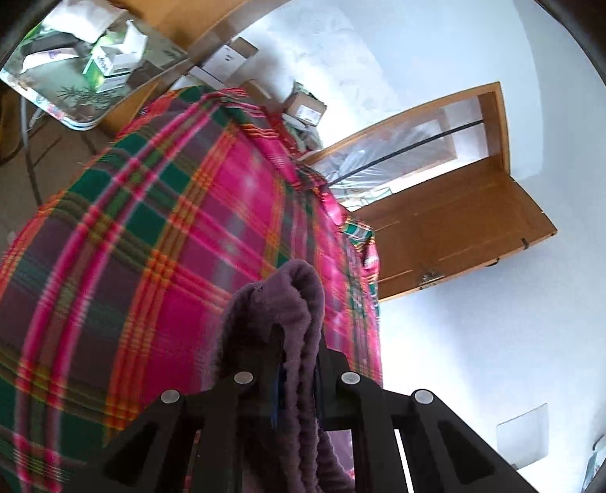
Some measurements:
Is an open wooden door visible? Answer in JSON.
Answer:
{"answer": true}
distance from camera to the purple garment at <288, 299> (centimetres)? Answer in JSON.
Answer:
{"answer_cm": 10.1}
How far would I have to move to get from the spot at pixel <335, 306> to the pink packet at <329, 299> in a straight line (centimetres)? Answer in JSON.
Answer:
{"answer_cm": null}
